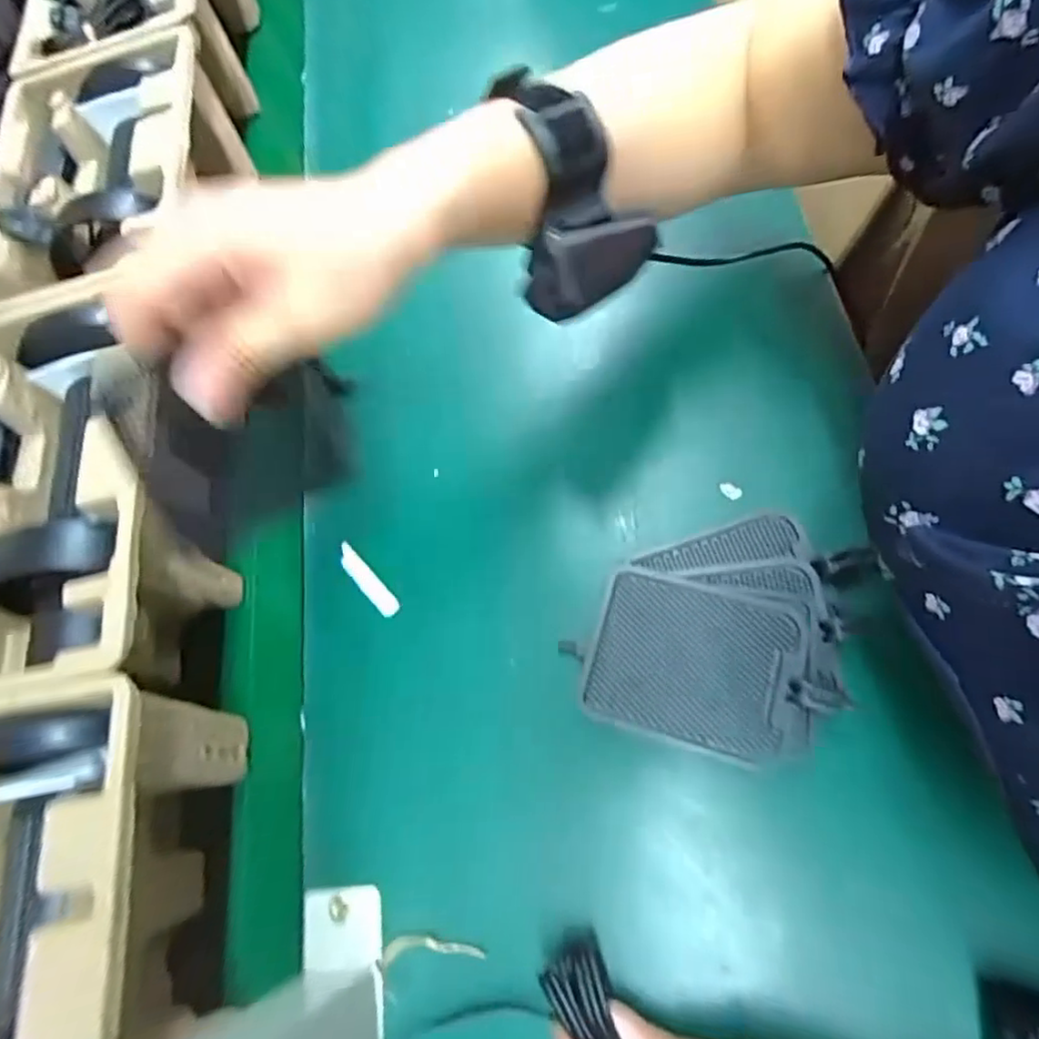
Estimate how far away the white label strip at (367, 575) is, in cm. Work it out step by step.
Edges: (340, 546), (398, 612)
True size ≈ 5.2 cm
Size in pixels = √((398 - 340)² + (612 - 546)²) = 88 px
Focal length ≈ 620 px
Depth = focal length × true size / size in pixels = 620 × 5.2 / 88 = 36.6 cm
